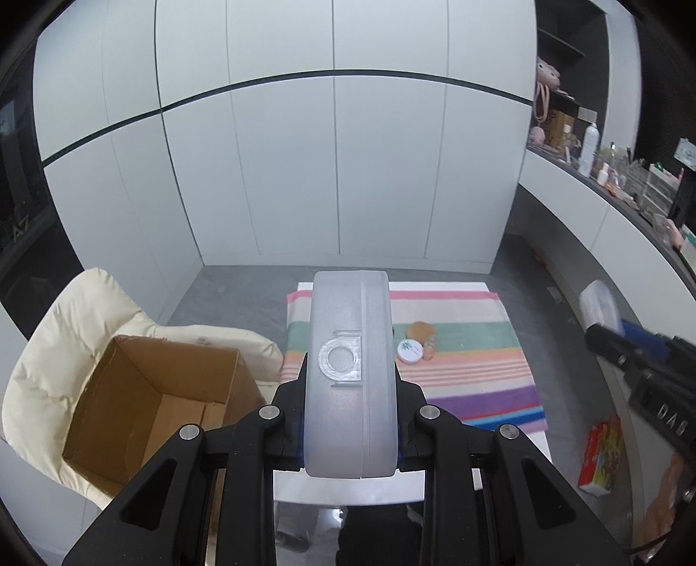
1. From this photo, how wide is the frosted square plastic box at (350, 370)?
Approx. 2.8 cm
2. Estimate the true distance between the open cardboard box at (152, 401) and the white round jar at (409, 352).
Approx. 59.7 cm
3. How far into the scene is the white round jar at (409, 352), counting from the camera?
Approx. 54.4 cm
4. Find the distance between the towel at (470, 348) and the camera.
Approx. 55.9 cm
